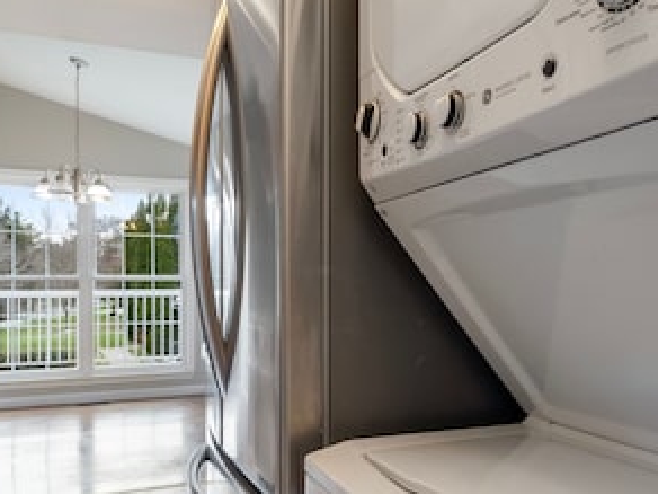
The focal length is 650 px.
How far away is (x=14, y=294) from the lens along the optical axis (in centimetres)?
615

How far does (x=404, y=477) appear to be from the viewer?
0.77 meters

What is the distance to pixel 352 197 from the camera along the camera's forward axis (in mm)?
1049

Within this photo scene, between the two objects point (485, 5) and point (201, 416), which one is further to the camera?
point (201, 416)

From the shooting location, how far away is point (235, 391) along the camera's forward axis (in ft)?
4.09

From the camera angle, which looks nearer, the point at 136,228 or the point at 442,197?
the point at 442,197

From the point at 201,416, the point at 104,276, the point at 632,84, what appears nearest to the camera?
the point at 632,84

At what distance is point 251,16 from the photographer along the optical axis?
3.79 feet

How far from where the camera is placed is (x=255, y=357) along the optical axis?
112 centimetres

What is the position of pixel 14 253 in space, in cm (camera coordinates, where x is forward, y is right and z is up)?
(620, -276, -9)

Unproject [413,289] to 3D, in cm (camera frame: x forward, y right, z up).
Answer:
(108, 15, -7)

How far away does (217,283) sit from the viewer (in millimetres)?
1359

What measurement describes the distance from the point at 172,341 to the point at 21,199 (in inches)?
71.9

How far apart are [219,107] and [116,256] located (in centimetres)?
540

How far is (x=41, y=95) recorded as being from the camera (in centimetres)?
619

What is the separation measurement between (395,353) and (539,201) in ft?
1.49

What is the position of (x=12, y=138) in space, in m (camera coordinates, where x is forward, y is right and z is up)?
(6.13, -2.71, 0.92)

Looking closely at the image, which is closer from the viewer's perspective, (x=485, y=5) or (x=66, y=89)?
(x=485, y=5)

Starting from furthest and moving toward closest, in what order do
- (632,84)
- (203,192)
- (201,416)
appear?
(201,416) → (203,192) → (632,84)

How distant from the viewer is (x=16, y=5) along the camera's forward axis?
3.21 m

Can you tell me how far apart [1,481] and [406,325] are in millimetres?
3526

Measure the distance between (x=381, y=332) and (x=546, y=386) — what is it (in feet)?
0.91

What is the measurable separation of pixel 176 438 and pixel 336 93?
4.08 meters
